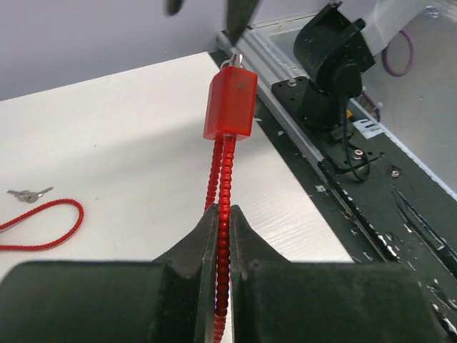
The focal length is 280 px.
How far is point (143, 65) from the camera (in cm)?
58.3
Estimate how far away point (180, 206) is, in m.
0.344
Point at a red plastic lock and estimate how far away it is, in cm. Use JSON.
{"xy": [230, 106], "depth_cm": 12.5}
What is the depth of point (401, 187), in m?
0.353
